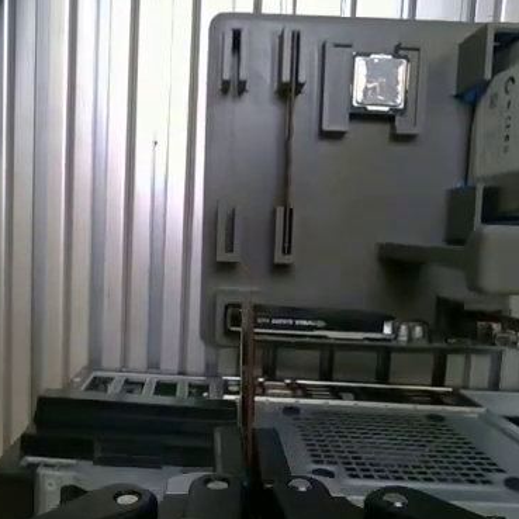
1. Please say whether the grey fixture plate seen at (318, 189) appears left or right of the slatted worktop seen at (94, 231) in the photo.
right
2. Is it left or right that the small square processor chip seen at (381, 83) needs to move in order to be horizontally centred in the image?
left
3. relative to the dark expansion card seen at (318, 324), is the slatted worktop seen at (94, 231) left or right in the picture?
left
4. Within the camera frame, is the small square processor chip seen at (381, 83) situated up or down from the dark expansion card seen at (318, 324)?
up
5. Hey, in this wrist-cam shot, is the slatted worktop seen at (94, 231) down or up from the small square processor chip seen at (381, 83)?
down
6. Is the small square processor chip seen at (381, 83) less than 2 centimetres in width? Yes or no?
No.
